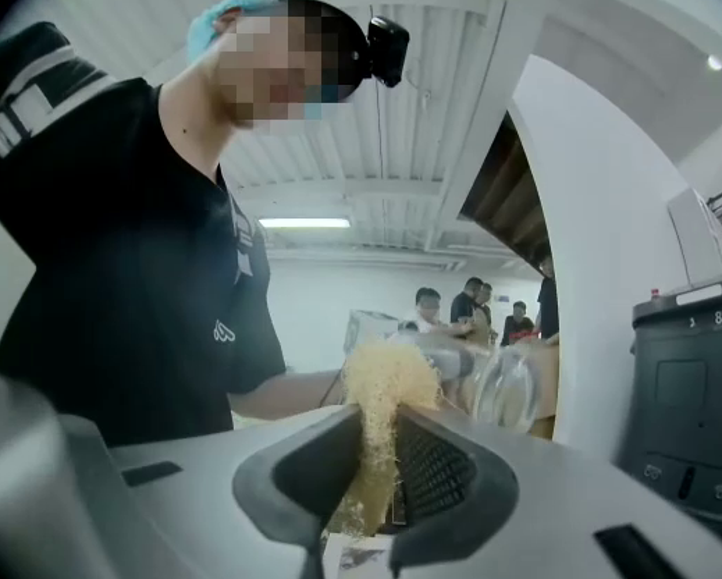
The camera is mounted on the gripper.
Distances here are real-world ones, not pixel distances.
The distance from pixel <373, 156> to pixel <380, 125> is 0.35m.
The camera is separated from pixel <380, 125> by 1.52m.
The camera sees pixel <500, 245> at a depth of 2.66m.
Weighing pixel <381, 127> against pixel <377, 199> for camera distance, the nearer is pixel <381, 127>.
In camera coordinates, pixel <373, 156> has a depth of 1.86m.
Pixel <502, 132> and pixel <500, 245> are 1.84m apart.
